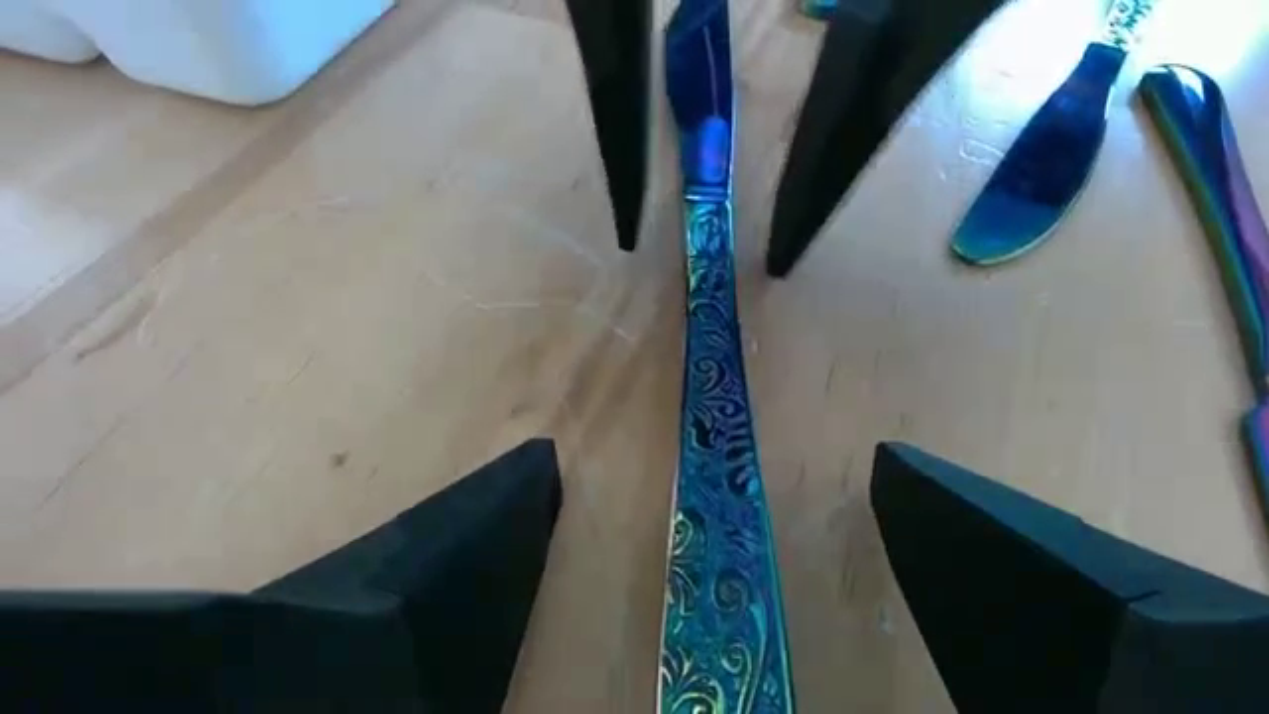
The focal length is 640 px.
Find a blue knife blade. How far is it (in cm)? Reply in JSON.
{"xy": [1038, 179], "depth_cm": 16.2}
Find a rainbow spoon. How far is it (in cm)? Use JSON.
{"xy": [1178, 90], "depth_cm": 18.4}
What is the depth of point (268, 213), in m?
0.149
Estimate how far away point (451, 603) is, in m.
0.065
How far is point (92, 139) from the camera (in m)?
0.161
